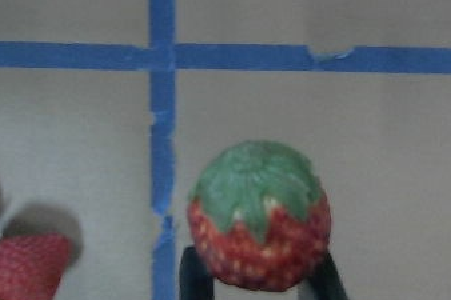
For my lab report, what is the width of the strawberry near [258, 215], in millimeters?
roughly 30mm
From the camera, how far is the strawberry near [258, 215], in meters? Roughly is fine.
roughly 0.13m
